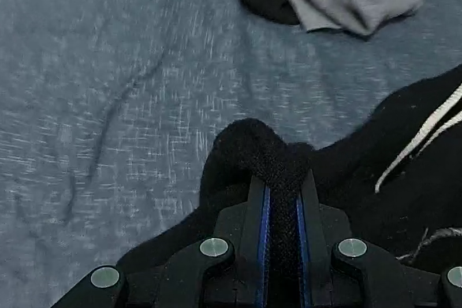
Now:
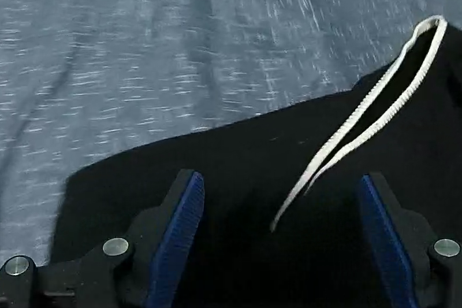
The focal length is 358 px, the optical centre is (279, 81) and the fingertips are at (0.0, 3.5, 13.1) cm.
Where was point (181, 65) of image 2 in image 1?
[232, 76]
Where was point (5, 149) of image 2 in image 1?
[111, 103]
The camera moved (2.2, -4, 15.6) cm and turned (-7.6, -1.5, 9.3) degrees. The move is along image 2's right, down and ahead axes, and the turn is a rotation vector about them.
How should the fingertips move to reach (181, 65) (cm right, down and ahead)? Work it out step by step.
Match in image 1: (232, 76)
Lens distortion: small
Corrected for the turn = (232, 76) rotated by (7.6, 1.5, -9.3) degrees = (237, 35)
Shift in x = 237 − 181 = 56 px
Pixels from centre = 237 − 279 = -42 px
Depth = (focal length × move right − pixels from centre × move ahead) ÷ shift = (358 × 2.2 − (-42) × 15.6) ÷ 56 = (787.6 − (-655.2)) ÷ 56 = 1442.8 ÷ 56 = 25.8 cm
Right of the camera ≈ -7.2 cm
Down from the camera ≈ -1.2 cm
From the fingertips = (right, down, depth) − fingertips = (-7.2, -1.2, 25.8) − (0.0, 3.5, 13.1) = (-7.2, -4.7, 12.7) cm
If I closed now, would that point be between the fingertips? no
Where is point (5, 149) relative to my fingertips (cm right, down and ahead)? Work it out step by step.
Match in image 1: (111, 103)
Lens distortion: too large to triangulate
Depth ≈ 17.9 cm
Right of the camera ≈ -17.8 cm
Down from the camera ≈ 4.4 cm
From the fingertips = (right, down, depth) − fingertips = (-17.8, 4.4, 17.9) − (0.0, 3.5, 13.1) = (-17.8, 0.9, 4.8) cm
If I closed now, would that point be between the fingertips? no
